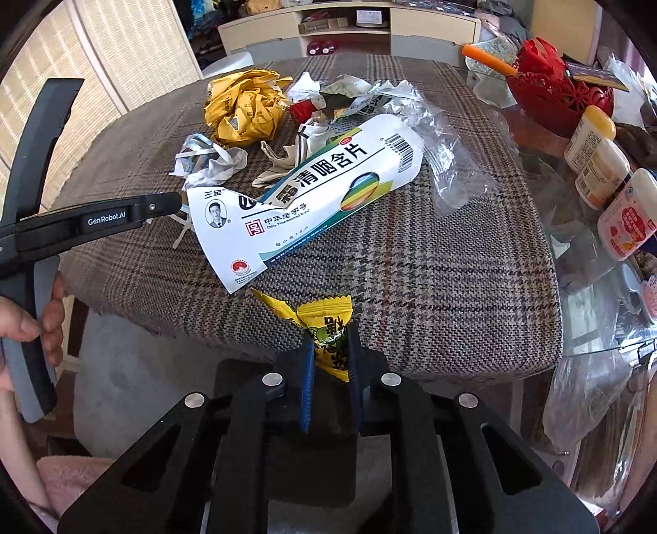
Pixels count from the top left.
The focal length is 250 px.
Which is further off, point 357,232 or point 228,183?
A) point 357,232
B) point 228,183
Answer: B
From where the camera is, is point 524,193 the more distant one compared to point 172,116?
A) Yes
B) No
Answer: B
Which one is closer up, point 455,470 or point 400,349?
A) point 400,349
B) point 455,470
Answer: B
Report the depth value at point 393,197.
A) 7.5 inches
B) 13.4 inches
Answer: A
